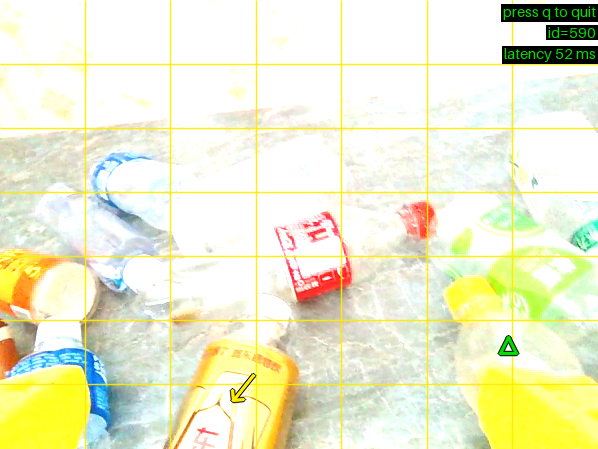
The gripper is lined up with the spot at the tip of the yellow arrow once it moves 3 cm left and 10 cm down.
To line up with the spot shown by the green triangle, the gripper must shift right.
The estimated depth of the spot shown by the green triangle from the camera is 22 cm.
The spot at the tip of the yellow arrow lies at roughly 21 cm from the camera.
